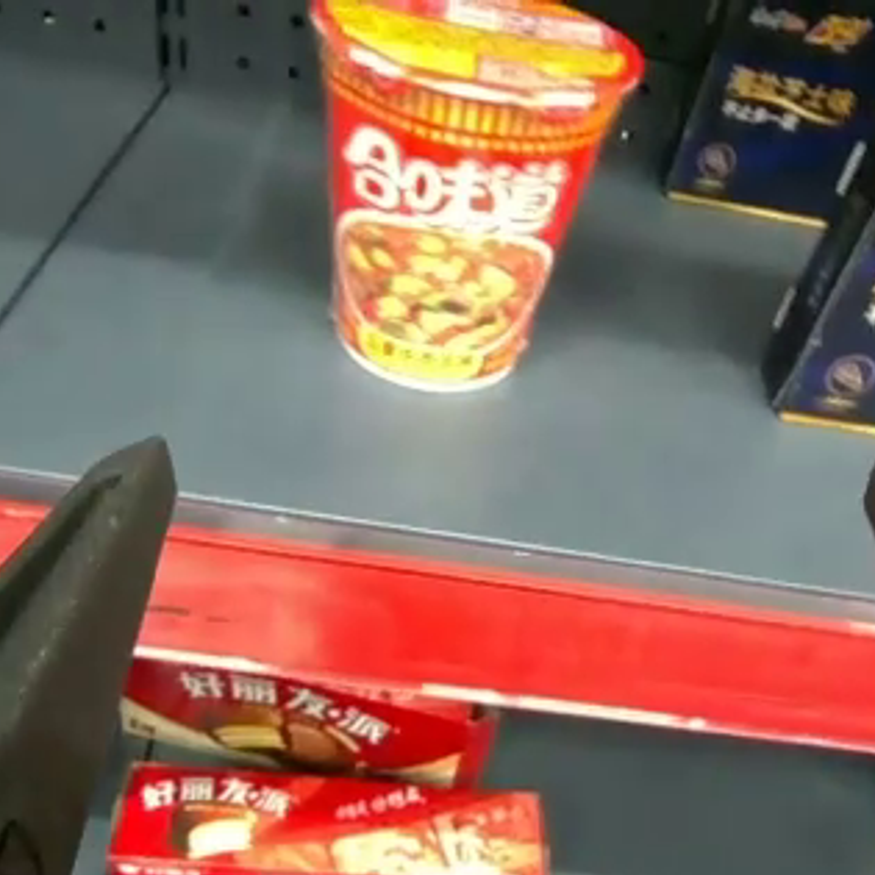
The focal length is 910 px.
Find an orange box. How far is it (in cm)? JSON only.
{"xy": [304, 862], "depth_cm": 52.4}
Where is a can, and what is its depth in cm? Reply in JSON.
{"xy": [476, 84], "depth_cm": 23.4}
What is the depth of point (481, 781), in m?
0.701
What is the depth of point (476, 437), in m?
0.305
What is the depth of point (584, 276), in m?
0.398
